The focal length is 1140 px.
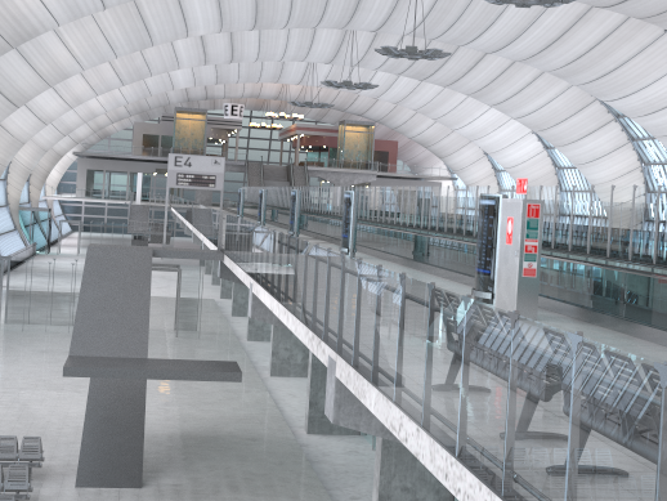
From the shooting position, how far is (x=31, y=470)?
26.3 metres

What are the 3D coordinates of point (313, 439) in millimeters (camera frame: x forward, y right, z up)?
(31974, -543, -5243)

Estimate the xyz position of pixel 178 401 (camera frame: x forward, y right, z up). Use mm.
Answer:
(36065, -4831, -4690)

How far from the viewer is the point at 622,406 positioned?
495cm

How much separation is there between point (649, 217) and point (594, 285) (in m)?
2.39

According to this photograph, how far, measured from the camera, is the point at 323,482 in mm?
27299

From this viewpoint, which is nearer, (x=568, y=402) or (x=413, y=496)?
(x=568, y=402)

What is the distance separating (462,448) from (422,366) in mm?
1227

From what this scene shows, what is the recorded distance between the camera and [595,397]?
5.25m

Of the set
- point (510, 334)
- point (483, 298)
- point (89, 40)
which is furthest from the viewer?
point (89, 40)

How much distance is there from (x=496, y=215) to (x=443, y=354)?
432 inches

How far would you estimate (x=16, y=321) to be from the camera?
165 ft

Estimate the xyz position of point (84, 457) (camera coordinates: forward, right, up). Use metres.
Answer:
(26.34, -5.64, -4.69)

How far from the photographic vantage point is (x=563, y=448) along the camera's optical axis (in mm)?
5615

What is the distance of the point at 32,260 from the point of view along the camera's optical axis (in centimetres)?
5271

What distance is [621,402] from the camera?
4962 mm

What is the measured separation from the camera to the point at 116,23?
60989 mm

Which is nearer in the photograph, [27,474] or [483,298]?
[483,298]

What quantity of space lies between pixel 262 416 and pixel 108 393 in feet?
21.2

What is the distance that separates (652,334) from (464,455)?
852 cm

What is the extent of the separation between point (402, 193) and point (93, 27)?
29.0 meters

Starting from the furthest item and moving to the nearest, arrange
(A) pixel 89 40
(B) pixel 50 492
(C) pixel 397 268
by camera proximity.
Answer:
(A) pixel 89 40
(C) pixel 397 268
(B) pixel 50 492

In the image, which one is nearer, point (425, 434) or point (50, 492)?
point (425, 434)
